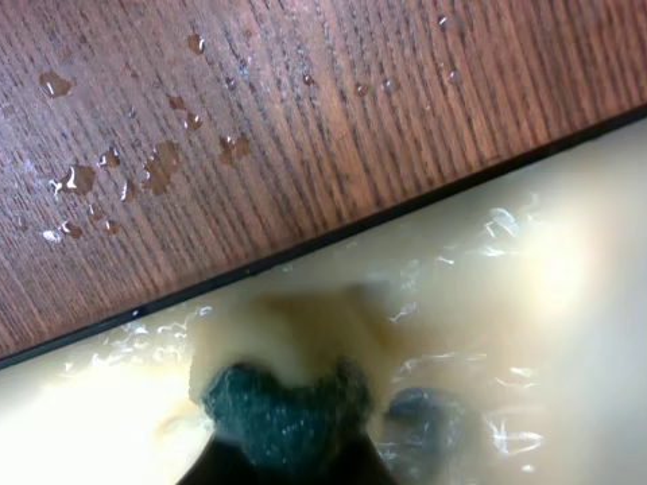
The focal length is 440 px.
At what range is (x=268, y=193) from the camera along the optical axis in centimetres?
9.1

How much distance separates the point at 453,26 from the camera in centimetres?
8.7

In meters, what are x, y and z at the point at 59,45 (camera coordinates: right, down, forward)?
(-0.055, -0.041, 0.087)

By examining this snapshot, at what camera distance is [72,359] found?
9.6cm

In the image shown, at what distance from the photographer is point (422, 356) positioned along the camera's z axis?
0.303ft

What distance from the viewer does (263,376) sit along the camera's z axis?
9.0 cm

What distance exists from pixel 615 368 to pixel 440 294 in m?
0.043

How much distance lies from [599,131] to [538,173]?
0.045 feet

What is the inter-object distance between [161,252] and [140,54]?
0.041 meters

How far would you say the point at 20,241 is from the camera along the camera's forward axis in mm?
93

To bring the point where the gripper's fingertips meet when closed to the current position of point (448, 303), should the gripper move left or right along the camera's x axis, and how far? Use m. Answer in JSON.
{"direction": "right", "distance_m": 0.033}

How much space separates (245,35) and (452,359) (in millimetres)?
79

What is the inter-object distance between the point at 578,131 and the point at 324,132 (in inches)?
1.98

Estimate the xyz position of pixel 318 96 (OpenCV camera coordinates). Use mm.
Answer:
(-1, -30, 89)

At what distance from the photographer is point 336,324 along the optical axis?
0.091 meters

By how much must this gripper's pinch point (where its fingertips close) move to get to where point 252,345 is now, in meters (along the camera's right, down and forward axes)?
(-0.007, -0.013, -0.004)

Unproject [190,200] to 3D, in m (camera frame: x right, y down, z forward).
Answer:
(-0.028, -0.009, 0.092)

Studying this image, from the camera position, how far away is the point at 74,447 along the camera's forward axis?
3.90 inches

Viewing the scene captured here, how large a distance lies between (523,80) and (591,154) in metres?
0.020

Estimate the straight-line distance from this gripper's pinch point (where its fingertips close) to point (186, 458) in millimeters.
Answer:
28

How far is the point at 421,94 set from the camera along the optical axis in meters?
0.089
